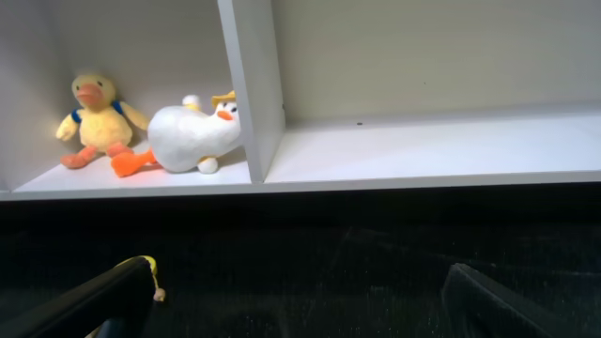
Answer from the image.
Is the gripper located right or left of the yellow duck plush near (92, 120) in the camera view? right
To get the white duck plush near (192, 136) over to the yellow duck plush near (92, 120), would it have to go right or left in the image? left
